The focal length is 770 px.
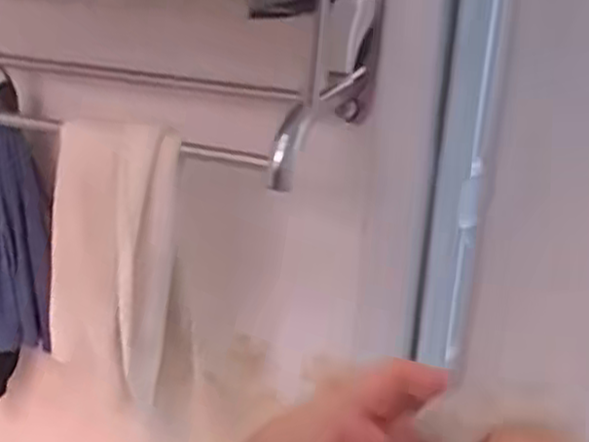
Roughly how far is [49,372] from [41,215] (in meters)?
0.247

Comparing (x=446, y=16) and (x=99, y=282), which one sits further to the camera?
(x=446, y=16)

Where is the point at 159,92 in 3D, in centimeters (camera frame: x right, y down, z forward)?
(-14.4, -13.7, 81.6)

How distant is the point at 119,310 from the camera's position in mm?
717

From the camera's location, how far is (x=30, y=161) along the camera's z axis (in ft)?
2.925

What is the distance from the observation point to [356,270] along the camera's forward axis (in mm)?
825

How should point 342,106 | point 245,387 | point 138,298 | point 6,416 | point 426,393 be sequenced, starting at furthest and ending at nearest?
point 6,416, point 245,387, point 342,106, point 138,298, point 426,393

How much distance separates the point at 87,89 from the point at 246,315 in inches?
15.10

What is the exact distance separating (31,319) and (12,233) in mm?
112

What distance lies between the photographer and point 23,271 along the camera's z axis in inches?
36.39

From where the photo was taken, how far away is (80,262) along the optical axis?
2.450ft

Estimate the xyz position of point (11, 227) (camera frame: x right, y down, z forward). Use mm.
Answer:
(-341, 8, 914)

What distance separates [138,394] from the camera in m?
0.757

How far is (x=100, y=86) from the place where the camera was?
854 millimetres

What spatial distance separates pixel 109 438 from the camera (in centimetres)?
102.5

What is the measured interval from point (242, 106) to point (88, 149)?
0.513 feet

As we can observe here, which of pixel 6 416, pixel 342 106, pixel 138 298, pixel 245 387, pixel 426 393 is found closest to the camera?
pixel 426 393

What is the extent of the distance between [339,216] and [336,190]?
0.030 m

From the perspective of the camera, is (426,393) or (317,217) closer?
(426,393)

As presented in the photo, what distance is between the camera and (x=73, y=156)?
29.29 inches

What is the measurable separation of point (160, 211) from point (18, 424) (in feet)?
1.895

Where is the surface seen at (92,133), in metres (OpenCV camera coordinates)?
(-0.191, -0.082, 0.719)
